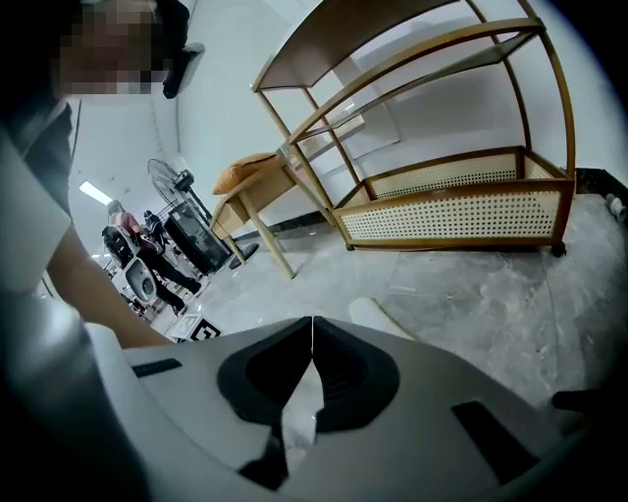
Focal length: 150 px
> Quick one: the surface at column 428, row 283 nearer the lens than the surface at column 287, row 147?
Yes
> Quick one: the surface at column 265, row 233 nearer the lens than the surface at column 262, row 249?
Yes
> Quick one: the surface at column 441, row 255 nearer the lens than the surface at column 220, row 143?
Yes
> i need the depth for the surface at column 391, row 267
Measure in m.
0.429 meters
